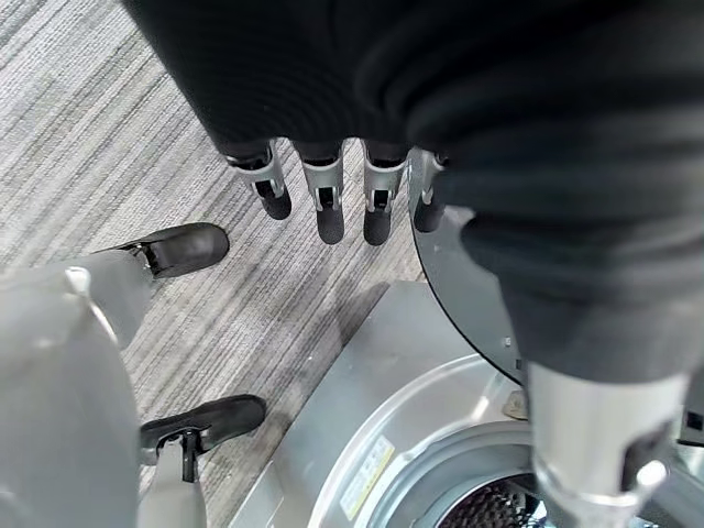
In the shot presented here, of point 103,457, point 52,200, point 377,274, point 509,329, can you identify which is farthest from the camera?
point 377,274

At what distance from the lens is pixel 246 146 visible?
0.312 feet

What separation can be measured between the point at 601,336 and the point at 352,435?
40.3 centimetres

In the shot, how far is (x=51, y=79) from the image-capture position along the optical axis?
1.439ft

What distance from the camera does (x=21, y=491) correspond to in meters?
0.13

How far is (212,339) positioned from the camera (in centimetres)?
52.5

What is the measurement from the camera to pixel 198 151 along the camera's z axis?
0.49 m

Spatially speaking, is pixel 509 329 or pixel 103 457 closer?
pixel 103 457

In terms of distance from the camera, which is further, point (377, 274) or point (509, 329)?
point (377, 274)

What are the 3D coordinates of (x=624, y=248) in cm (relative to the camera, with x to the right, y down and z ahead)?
(3.6, -0.5, 4.7)

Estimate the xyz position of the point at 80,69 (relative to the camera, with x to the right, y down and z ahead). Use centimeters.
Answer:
(-36.7, -28.3, 44.7)

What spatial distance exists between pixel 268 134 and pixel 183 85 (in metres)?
0.02

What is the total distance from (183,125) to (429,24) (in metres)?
0.54

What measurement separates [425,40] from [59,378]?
21.7cm

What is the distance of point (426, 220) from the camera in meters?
0.17

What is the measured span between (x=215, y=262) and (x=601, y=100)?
0.53m

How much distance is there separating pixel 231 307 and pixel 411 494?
0.36 meters

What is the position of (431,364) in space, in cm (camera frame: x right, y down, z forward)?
(8.3, 9.2, 39.7)

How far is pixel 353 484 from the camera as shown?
363 millimetres

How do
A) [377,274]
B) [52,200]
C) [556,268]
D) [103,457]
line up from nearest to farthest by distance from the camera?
[556,268]
[103,457]
[52,200]
[377,274]

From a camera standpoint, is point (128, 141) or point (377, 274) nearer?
point (128, 141)

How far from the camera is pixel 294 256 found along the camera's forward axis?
1.819ft

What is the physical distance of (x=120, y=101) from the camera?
46.1 centimetres
